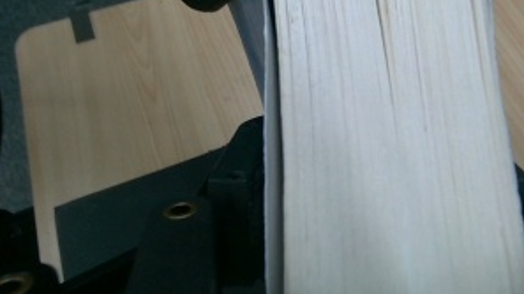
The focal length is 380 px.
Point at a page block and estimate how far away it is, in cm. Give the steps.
Position in the image: (389, 85)
Edge pixels: (266, 126), (504, 113)
Apparent span = √((504 - 266)² + (126 - 113)²) = 238 px
Real span ≈ 4.4 cm
Distance = focal length × real span / apparent span = 380 × 4.4 / 238 = 7.0 cm
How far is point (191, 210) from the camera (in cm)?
6.9
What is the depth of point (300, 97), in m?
0.07
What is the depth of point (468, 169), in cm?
6.7
